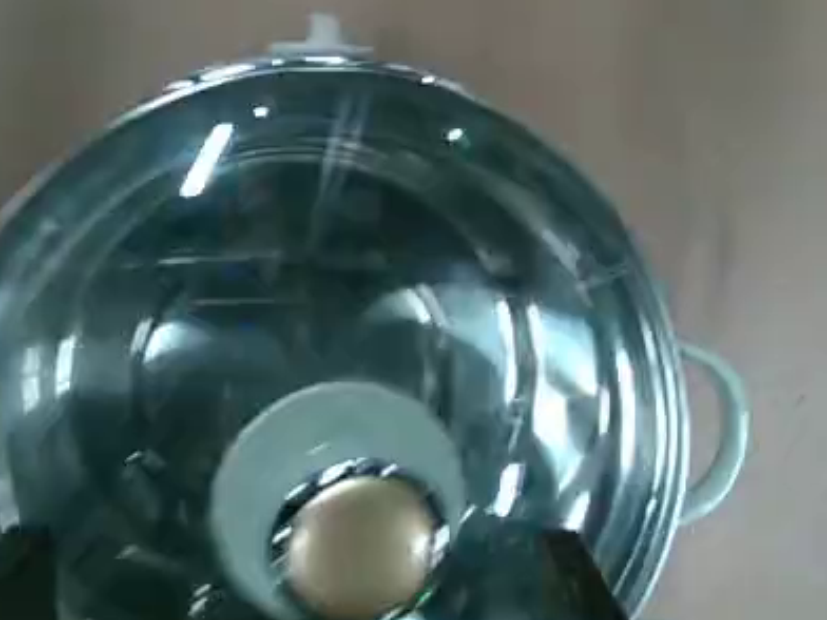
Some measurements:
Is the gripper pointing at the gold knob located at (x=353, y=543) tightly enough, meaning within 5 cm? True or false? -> true
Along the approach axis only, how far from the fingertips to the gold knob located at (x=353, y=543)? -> 3.8 cm
